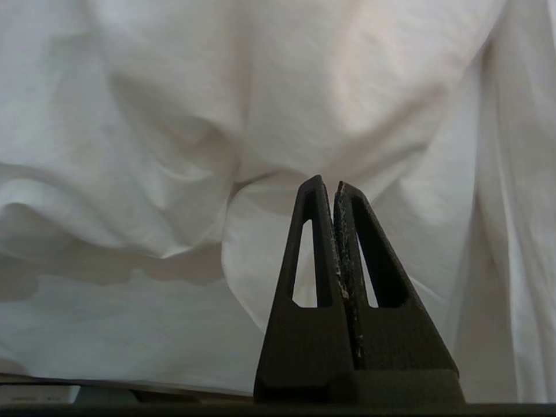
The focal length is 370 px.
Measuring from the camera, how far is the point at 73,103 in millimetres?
172

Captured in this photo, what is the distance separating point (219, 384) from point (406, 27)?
33.0cm

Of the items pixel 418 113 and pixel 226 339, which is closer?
pixel 418 113

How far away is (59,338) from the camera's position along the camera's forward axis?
354 millimetres

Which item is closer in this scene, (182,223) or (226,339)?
(182,223)

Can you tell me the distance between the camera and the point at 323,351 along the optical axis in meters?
0.07

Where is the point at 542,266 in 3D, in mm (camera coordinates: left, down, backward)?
(-101, 22, -131)

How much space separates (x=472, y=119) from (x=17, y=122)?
21.3cm

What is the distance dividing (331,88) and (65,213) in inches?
5.78

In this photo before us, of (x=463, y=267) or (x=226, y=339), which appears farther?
(x=226, y=339)

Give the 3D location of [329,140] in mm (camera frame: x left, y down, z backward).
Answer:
(-20, -26, -139)

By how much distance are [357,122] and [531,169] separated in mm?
74

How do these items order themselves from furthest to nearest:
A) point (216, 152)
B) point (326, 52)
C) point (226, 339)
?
point (226, 339) > point (216, 152) > point (326, 52)

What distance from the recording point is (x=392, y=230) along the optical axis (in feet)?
0.62

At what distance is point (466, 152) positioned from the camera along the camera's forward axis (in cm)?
17.3

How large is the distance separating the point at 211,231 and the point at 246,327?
12.0 centimetres

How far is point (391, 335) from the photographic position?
0.240ft

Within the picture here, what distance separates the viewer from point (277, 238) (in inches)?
7.42

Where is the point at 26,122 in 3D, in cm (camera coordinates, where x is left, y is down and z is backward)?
(11.3, -3.9, -17.4)

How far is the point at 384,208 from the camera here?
185 millimetres

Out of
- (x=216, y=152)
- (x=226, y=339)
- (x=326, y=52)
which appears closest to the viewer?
(x=326, y=52)

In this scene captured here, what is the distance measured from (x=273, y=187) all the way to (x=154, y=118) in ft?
0.19

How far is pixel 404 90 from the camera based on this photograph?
0.14m
